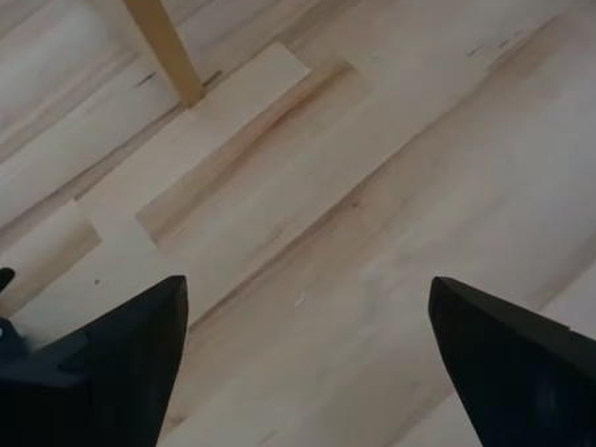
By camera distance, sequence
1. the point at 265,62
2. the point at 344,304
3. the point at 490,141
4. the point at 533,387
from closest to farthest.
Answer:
the point at 533,387 < the point at 344,304 < the point at 490,141 < the point at 265,62

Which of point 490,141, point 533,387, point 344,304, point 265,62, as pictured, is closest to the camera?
point 533,387

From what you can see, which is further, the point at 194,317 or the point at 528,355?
the point at 194,317

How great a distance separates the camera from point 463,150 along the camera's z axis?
0.303 m

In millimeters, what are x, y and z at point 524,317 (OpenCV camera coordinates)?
(44, 18, 84)

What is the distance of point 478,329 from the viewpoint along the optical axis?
88 millimetres

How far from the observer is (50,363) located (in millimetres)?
59

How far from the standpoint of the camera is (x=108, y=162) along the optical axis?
31.9cm

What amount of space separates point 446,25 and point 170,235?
261 millimetres

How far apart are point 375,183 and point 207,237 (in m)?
0.124

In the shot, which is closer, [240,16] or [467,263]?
[467,263]

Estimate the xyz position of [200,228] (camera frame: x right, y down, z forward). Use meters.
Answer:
(-0.069, 0.003, 0.300)

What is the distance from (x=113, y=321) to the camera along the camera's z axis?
7.5 centimetres

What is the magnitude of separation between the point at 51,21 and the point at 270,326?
1.070ft

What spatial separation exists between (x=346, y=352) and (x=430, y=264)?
7.9 centimetres

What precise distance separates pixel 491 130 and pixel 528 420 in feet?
0.883

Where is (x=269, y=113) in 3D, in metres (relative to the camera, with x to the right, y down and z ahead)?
(-0.022, -0.082, 0.320)

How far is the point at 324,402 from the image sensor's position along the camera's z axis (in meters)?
0.265

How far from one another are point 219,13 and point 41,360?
34.8 centimetres

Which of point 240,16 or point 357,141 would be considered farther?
point 240,16

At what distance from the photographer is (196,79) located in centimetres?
31.3

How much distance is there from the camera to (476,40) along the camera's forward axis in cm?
32.5

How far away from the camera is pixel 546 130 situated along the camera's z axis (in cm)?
30.3
